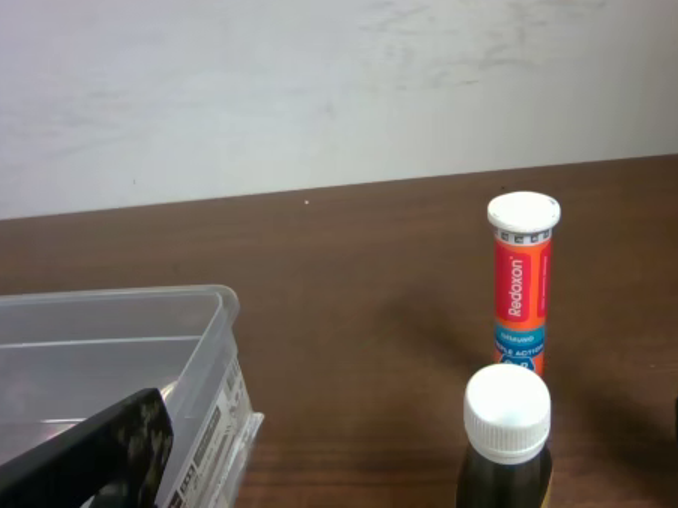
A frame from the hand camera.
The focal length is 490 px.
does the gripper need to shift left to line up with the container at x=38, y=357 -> Yep
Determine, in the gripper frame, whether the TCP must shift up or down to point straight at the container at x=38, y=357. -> down
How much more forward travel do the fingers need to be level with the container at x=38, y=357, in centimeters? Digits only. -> 16.3
